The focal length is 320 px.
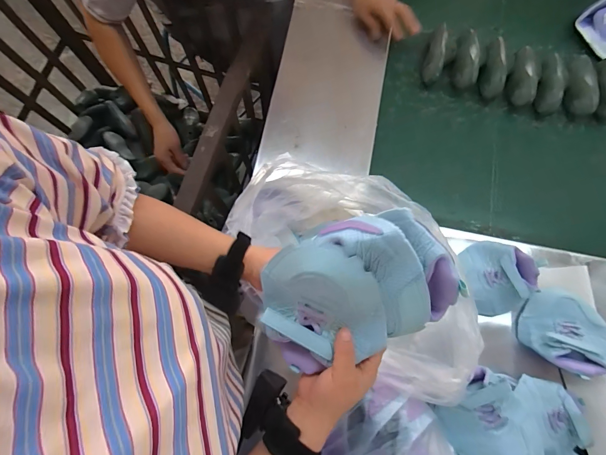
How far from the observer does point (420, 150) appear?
2.405 ft

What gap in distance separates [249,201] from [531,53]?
785 millimetres

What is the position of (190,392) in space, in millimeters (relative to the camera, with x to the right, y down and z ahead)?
(-83, 123, 237)

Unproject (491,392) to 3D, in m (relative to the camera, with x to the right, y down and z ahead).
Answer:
(0.292, 0.255, 0.492)

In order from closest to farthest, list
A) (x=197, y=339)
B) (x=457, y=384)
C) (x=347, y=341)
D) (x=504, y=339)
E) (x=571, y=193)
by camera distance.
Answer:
1. (x=197, y=339)
2. (x=347, y=341)
3. (x=457, y=384)
4. (x=504, y=339)
5. (x=571, y=193)

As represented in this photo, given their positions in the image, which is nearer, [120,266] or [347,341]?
[120,266]

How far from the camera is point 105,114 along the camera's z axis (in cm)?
113.3

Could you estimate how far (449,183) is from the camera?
0.73m

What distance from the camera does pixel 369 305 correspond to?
33.2 cm

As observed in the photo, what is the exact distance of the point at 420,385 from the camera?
450mm

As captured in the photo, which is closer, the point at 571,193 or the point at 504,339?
the point at 504,339

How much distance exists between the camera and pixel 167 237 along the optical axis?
1.226ft

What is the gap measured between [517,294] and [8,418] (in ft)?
2.32

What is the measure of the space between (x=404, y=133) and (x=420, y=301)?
1.677ft

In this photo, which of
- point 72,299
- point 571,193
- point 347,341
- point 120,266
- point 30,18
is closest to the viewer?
point 72,299

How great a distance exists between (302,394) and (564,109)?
901 millimetres

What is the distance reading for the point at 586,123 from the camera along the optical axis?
782mm

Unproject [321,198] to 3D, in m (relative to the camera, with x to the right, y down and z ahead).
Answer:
(0.034, -0.053, 0.576)

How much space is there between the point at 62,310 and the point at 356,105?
0.69 metres

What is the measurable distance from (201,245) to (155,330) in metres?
0.16

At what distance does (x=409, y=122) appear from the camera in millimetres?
744

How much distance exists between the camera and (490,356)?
63.7 cm

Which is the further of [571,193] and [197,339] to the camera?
[571,193]
